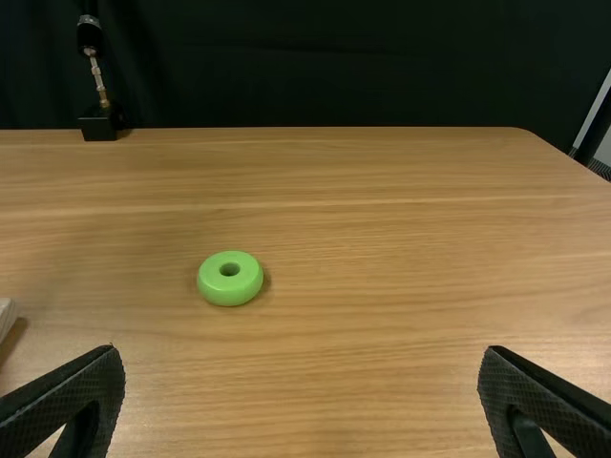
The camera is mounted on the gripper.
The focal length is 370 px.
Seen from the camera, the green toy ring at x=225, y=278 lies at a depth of 293 mm.
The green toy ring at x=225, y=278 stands 20 mm high.
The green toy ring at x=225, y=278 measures 51 mm across.
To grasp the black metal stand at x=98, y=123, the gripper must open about 61 mm.
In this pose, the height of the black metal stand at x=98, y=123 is 33 mm.
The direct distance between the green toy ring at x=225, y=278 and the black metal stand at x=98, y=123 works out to 379 mm.
